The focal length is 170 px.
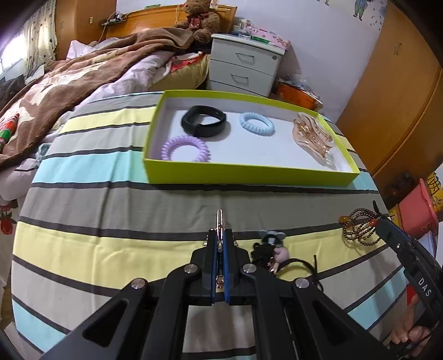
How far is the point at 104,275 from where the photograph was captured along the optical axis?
10.4cm

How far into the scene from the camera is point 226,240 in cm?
10.2

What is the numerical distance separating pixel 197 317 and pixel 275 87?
1.289 meters

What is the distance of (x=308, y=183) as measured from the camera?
0.187 m

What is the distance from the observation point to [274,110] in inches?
10.28

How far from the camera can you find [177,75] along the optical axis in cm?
67.5

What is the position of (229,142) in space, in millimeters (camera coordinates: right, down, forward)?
(13, -60, 209)

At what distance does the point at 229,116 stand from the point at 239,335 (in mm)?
271

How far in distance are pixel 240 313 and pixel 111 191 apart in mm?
163

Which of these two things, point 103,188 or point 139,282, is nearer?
point 139,282

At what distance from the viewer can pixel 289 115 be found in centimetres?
26.9

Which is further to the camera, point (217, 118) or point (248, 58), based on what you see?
point (248, 58)

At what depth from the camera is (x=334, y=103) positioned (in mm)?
1037

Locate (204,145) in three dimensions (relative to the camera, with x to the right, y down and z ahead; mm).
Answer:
(-16, -51, 190)

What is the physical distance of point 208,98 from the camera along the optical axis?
0.235 m

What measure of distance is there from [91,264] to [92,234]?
0.028 metres

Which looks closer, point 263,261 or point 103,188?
point 263,261
